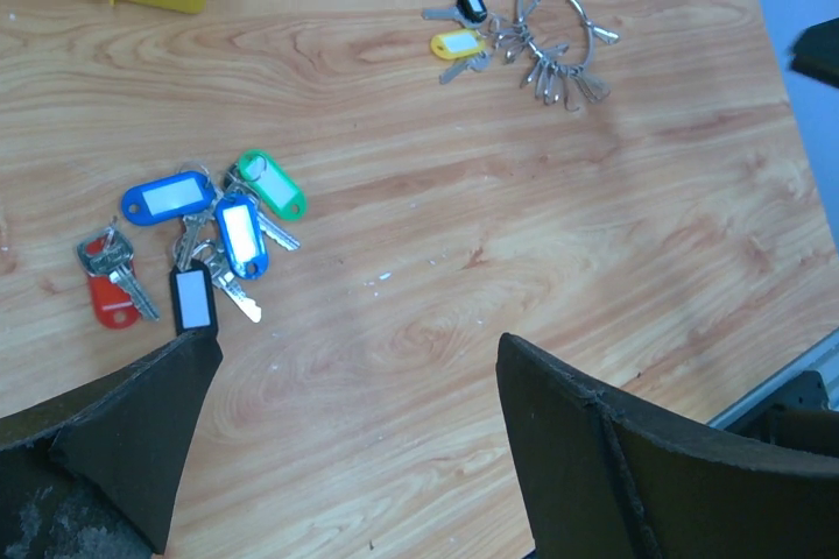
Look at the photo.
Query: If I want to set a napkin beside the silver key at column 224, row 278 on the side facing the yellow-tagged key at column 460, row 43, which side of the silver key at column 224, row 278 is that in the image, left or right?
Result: Right.
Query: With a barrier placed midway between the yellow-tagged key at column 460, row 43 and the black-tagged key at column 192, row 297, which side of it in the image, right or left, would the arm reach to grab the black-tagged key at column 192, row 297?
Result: Left.
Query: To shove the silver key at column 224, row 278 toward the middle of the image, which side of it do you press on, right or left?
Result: Left.
